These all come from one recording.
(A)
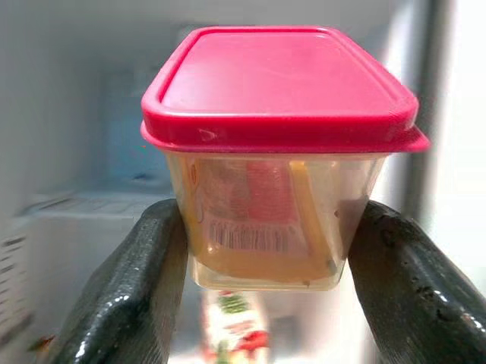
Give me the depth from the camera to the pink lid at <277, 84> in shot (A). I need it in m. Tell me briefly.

About 0.078 m from the camera.

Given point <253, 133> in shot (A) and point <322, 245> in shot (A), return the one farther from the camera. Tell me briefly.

Farther: point <322, 245> in shot (A)

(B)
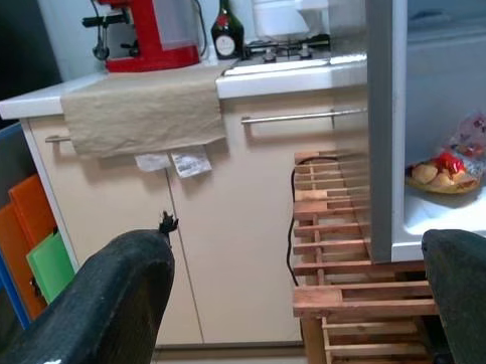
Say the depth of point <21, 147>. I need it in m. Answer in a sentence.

I'd estimate 1.004 m.

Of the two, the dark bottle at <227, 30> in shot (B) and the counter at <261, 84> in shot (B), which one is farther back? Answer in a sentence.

The dark bottle, it's more distant.

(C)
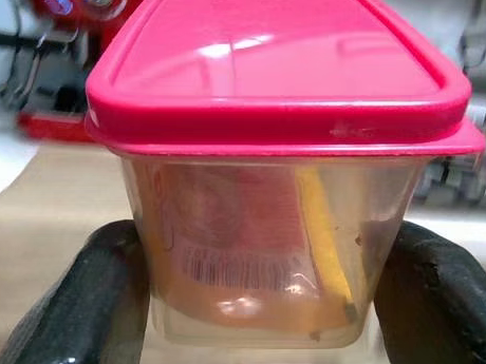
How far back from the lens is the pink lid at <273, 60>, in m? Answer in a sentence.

It's about 0.078 m away.

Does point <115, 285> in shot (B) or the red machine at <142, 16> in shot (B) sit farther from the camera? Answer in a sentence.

The red machine at <142, 16> in shot (B) is the more distant one.

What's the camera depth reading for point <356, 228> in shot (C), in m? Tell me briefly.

Depth: 0.078 m.

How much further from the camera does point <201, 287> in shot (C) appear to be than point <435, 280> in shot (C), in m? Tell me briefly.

Roughly 0.022 m.

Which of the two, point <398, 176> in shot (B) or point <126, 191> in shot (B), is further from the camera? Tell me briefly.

Looks like point <126, 191> in shot (B).

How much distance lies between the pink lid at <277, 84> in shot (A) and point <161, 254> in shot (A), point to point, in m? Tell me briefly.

approx 0.049 m

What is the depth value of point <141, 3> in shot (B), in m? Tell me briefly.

Approximately 1.079 m.

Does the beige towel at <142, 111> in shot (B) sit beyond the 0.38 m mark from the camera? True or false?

true

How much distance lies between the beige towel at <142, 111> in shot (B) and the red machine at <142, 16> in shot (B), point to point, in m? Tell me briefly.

About 0.394 m.

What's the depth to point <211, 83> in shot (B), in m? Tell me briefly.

Approximately 0.794 m.

